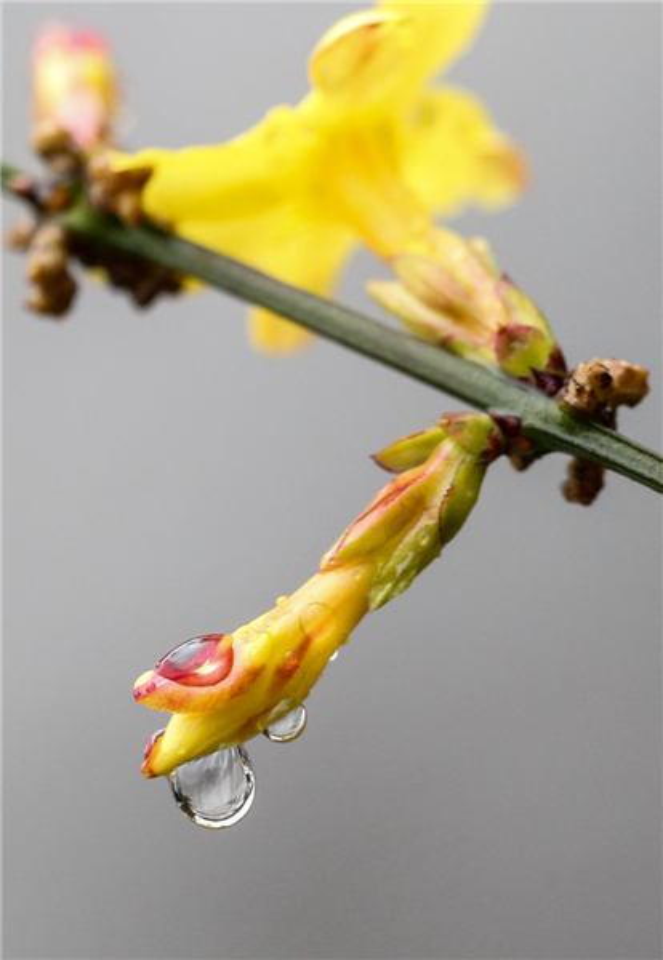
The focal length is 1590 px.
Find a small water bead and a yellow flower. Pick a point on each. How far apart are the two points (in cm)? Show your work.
Small water bead: at (215, 788), depth ≈ 6.3 cm
Yellow flower: at (324, 604), depth ≈ 6.5 cm
Difference in the image plane ≈ 0.8 cm
Depth difference = 6.5 − 6.3 = 0.2 cm
Distance = √(difference in the image plane² + depth difference²) = √(0.8² + 0.2²) = 0.8 cm
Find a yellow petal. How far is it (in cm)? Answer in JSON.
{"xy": [223, 173], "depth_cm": 8.0}
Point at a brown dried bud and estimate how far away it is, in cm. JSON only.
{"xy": [50, 272], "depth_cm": 8.2}
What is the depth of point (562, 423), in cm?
6.6
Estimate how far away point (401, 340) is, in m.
0.070
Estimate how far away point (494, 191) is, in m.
0.093
